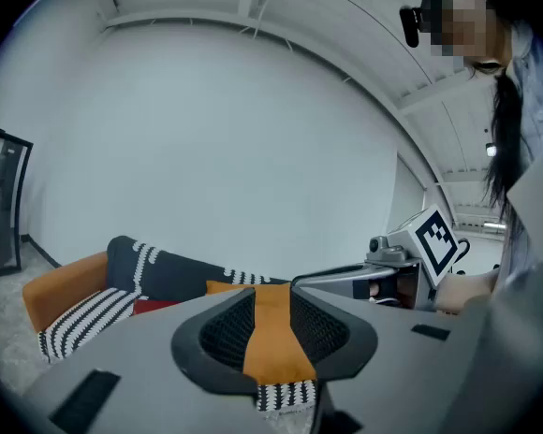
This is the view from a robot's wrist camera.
[request] How far into the scene is the point at 244,224, counting from the camera in inches?
[reply] 35.4 inches.
[request] I'd like to know how much farther the point at 306,267 is than the point at 178,130 from where the camera is. Report lengths in inches.
[reply] 10.9 inches.
[request] Need depth of the point at 270,318 from the camera. Report lengths in inches.
[reply] 20.2 inches.
[request] Estimate how far from the lens the point at 344,180 is. Report lengths in inches.
[reply] 43.2 inches.
